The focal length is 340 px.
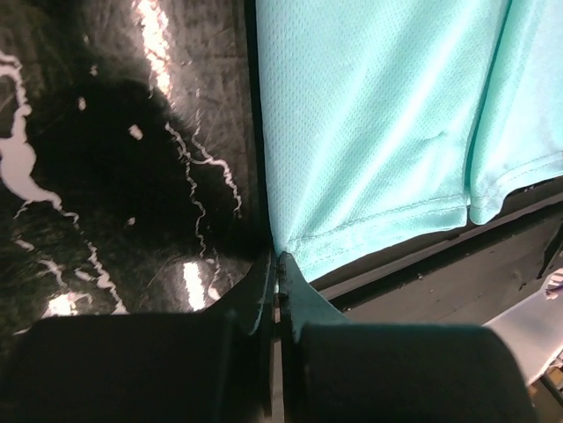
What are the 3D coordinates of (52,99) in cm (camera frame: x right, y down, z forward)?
(-5.8, -2.9, 8.6)

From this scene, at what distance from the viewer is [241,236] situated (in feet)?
0.456

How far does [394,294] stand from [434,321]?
0.081m

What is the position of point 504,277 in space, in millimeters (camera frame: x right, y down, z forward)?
(205, 58, 314)

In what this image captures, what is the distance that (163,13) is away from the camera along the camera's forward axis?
0.290 ft

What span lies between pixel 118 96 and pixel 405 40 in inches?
4.34

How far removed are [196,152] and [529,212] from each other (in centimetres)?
30.2

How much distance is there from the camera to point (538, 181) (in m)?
0.260

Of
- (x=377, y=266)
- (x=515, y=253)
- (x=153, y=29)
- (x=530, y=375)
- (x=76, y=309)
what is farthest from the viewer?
(x=530, y=375)

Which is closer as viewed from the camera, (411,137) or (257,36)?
(257,36)

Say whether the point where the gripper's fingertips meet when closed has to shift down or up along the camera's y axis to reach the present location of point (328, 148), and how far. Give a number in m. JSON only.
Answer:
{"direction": "up", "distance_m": 0.047}

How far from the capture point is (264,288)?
0.099m

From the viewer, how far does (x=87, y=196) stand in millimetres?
102

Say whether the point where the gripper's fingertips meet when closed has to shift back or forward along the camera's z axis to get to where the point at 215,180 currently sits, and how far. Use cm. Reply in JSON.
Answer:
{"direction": "back", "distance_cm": 2.9}

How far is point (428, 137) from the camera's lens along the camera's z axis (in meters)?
0.173

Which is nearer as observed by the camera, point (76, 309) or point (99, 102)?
point (99, 102)

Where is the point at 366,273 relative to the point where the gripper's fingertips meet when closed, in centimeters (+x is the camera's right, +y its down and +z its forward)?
(5.3, 1.7, 6.0)

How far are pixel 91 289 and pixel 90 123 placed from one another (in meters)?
0.058

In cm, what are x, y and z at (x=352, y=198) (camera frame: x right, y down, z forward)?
(3.2, -0.7, 16.0)

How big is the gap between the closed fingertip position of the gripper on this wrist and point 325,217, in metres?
0.030

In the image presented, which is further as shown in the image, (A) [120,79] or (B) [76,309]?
(B) [76,309]

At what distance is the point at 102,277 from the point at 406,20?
14.7 cm

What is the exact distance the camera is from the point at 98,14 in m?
0.082

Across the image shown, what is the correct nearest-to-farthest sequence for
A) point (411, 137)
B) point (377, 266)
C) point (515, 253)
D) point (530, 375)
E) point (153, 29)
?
point (153, 29) → point (411, 137) → point (377, 266) → point (515, 253) → point (530, 375)

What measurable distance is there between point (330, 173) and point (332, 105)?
29 mm

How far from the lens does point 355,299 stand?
211 millimetres

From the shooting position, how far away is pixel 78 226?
0.105m
